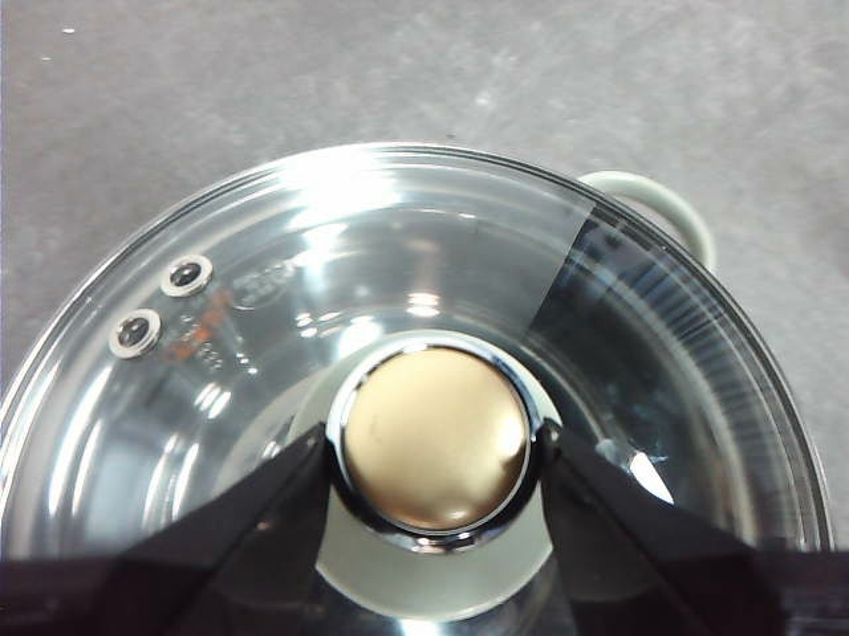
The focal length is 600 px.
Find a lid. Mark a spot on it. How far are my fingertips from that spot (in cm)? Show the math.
Where the fingertips would meet: pixel (433, 440), depth ≈ 13.3 cm
Lid: pixel (263, 301), depth ≈ 22.2 cm
Forward = object depth − fingertip depth = 22.2 − 13.3 = 8.9 cm
Right of the fingertips ≈ -6.3 cm
Down from the fingertips ≈ -3.3 cm
Total distance = √(forward² + right² + down²) = √(8.9² + (-6.3)² + (-3.3)²) = 11.4 cm
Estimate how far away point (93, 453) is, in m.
0.189
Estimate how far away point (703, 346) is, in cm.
21.3
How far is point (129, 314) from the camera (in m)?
0.196
